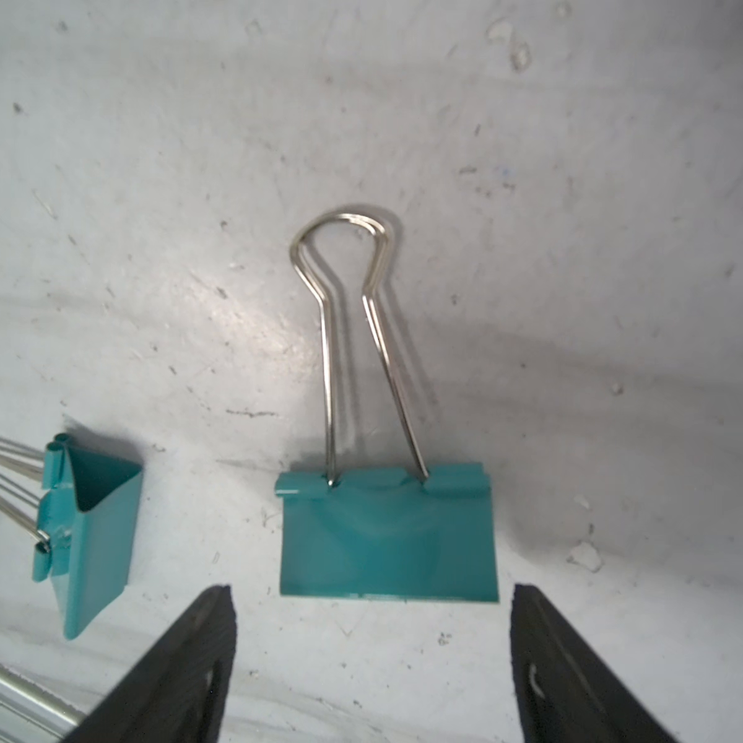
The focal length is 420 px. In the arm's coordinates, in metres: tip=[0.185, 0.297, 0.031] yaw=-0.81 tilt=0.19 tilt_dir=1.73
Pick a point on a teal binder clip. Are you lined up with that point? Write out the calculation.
Teal binder clip: pixel (389, 532)
Going straight down, the gripper lands at: (376, 607)
Error right in the picture ~ 0.002 m
Error up in the picture ~ 0.015 m
Picture right, in the arm's axes = (cos(yaw), sin(yaw)) = (cos(-0.81), sin(-0.81)) = (0.689, -0.724)
Picture up, in the arm's axes = (-sin(yaw), cos(yaw)) = (0.724, 0.689)
Move = error right * picture right + error up * picture up = 0.002 * (0.689, -0.724) + 0.015 * (0.724, 0.689) = (0.012, 0.009) m
New position = tip + move = (0.185, 0.297) + (0.012, 0.009) = (0.197, 0.306) m
Distance to move = sqrt(0.012**2 + 0.009**2) = 0.015 m
Lined up (within 0.02 m)? 0.015 < 0.02, so yes
